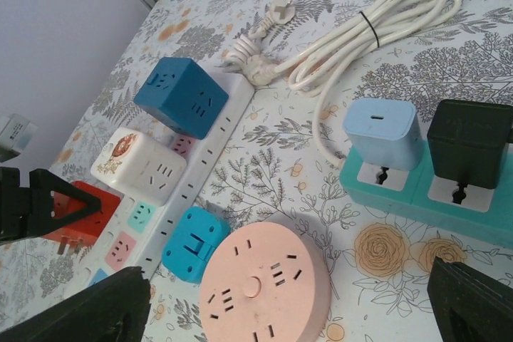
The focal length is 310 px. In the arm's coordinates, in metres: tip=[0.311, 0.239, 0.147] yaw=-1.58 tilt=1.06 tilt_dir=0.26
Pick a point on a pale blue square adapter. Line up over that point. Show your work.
Pale blue square adapter: at (381, 126)
Where the gripper would land: (387, 324)
Error right in the image ≈ 0.027 m
Error up in the image ≈ 0.098 m
Image right, in the arm's axes = (cos(yaw), sin(yaw)) = (cos(-1.58), sin(-1.58)) = (-0.009, -1.000)
Image up, in the arm's axes = (-sin(yaw), cos(yaw)) = (1.000, -0.009)
Move = error right · image right + error up · image up = 0.027 · (-0.009, -1.000) + 0.098 · (1.000, -0.009) = (0.098, -0.028) m
Target = tip + move = (0.311, 0.239) + (0.098, -0.028) = (0.409, 0.211) m
Length of the move = √(0.098² + (-0.028)²) = 0.102 m
Already lined up (within 0.02 m)? 0.102 ≥ 0.02, so no
